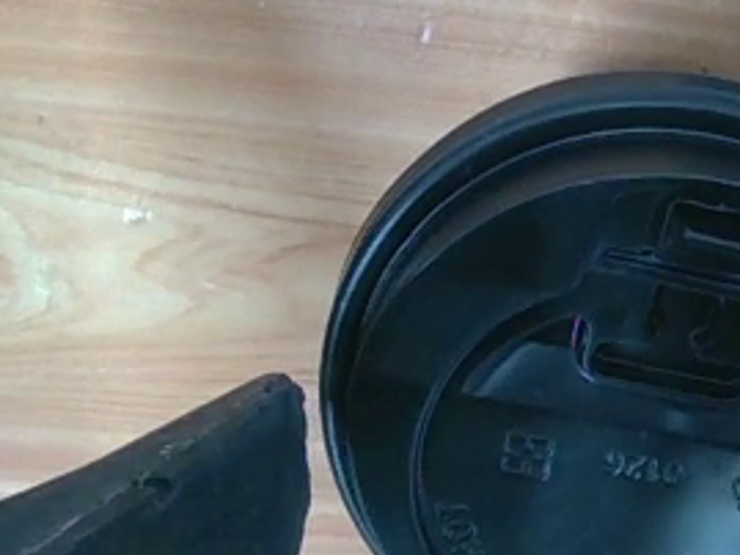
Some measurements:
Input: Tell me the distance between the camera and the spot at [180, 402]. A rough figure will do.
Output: I'd say 281 millimetres.
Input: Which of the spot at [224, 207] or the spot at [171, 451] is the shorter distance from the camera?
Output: It looks like the spot at [171, 451] is nearer.
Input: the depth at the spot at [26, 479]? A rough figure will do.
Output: Its depth is about 296 millimetres.
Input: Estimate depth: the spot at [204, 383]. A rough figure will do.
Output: Depth: 278 millimetres.
